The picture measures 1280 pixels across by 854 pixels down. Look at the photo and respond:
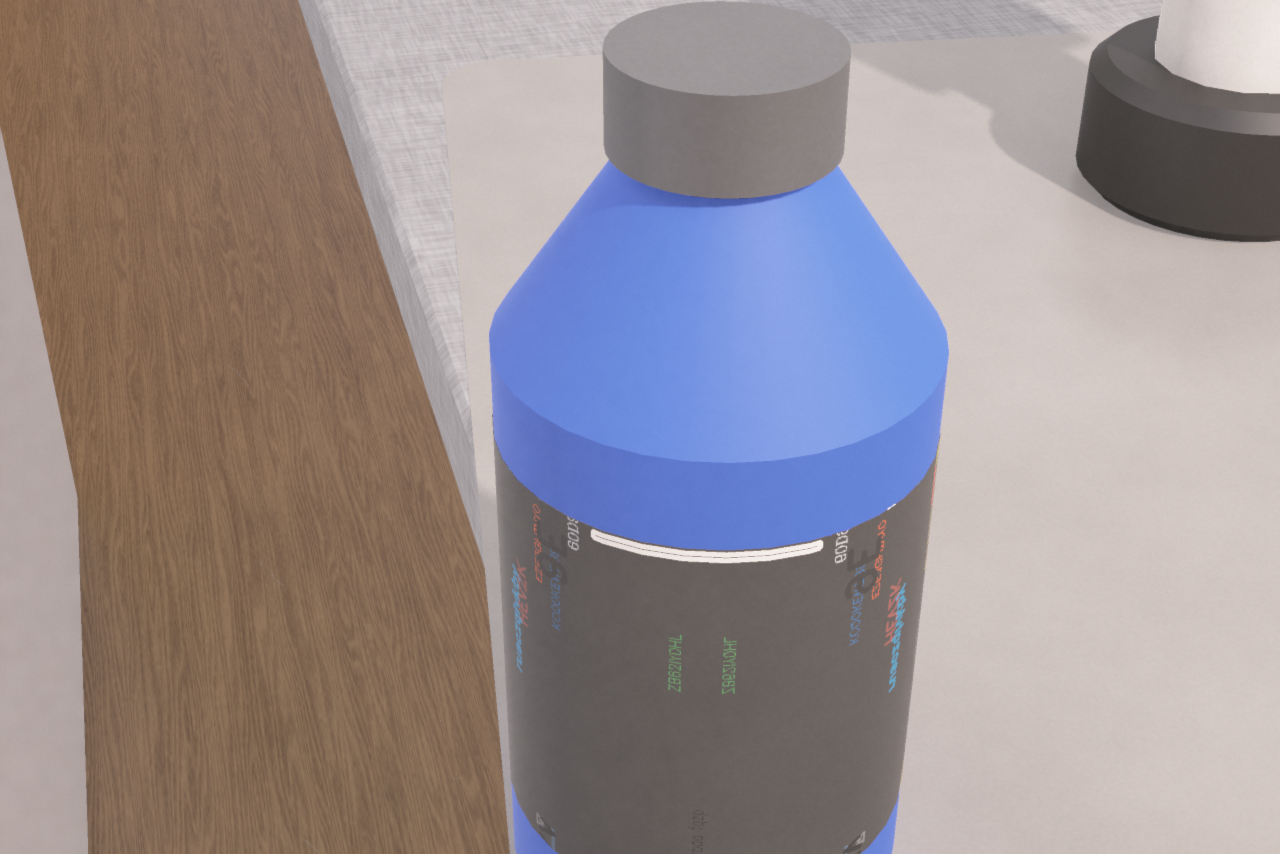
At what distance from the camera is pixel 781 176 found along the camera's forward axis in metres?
0.215

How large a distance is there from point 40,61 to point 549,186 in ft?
8.801

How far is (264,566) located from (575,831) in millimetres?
1631

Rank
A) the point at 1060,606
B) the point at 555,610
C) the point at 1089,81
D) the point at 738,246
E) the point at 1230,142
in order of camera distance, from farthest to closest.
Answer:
the point at 1089,81
the point at 1230,142
the point at 1060,606
the point at 555,610
the point at 738,246

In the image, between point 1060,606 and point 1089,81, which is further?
point 1089,81

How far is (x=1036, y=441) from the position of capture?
385 mm

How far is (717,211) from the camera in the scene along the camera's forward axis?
218 mm

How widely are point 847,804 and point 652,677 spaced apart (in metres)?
0.040

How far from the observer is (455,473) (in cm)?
42.0

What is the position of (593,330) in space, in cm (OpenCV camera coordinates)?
(-0.6, -1.2, 22.3)

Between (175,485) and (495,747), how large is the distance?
54.7 cm

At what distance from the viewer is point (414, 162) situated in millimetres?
498

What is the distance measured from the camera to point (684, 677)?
9.32 inches

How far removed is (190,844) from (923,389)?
4.637 ft

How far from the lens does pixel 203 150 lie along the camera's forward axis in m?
2.665

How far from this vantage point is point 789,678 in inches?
9.38

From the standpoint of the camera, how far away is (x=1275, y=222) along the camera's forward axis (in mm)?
452

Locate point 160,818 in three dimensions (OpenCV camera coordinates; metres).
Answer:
(-0.409, 0.334, 1.558)

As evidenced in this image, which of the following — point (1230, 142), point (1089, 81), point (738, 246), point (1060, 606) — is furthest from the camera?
point (1089, 81)

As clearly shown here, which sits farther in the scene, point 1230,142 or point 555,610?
point 1230,142

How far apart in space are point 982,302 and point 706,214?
22.8 centimetres

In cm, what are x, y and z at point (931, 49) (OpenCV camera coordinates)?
(9.0, -11.7, 56.5)
